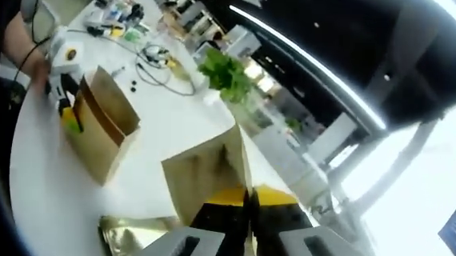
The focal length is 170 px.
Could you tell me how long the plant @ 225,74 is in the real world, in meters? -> 0.322 meters.
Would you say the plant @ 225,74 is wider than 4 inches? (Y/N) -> Y.
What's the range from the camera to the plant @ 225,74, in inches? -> 35.5 inches.
